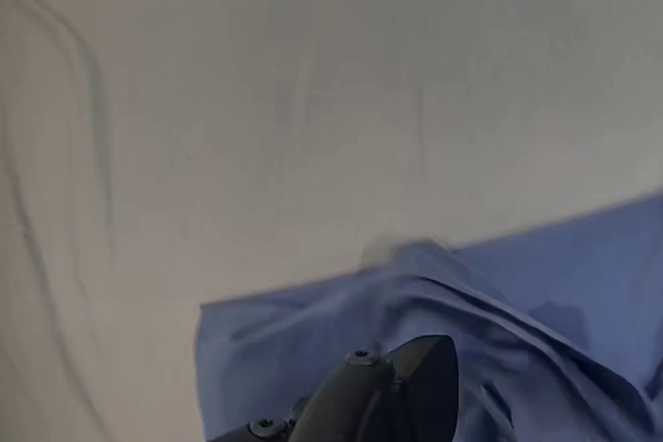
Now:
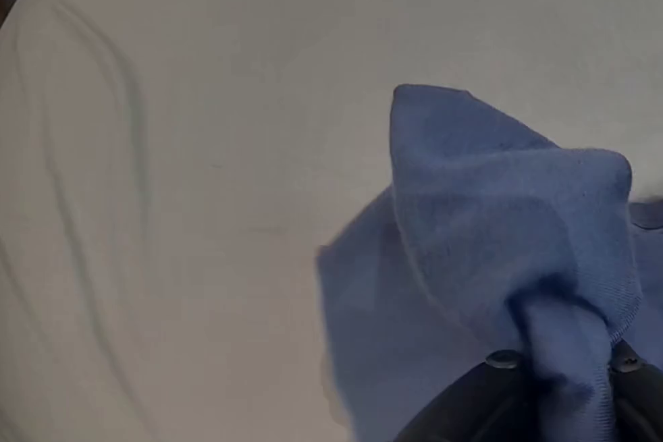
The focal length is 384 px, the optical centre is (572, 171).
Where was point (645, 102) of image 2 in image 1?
[655, 88]
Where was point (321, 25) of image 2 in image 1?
[304, 7]
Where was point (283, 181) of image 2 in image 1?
[270, 181]
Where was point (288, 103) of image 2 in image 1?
[271, 92]
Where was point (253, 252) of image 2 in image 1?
[240, 266]
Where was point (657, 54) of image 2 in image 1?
[661, 39]
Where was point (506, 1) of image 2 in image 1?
out of view
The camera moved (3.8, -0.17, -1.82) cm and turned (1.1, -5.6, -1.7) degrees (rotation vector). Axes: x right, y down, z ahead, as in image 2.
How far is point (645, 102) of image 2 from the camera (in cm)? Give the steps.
Match in image 1: (655, 88)
Lens distortion: small
Without the rotation = (655, 88) rotated by (-1.1, 5.6, 1.7) degrees = (697, 97)
Parallax in x = 697 − 645 = 52 px
Pixels from centre = 697 − 572 = 125 px
Depth = (focal length × move right − pixels from centre × move ahead) / parallax = (384 × 3.8 − 125 × (-1.82)) / 52 = (1459.2 − (-227.5)) / 52 = 1686.7 / 52 = 32.4 cm
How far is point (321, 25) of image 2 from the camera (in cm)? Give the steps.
Match in image 1: (304, 7)
Lens distortion: too large to triangulate
Estimated depth ≈ 27.3 cm
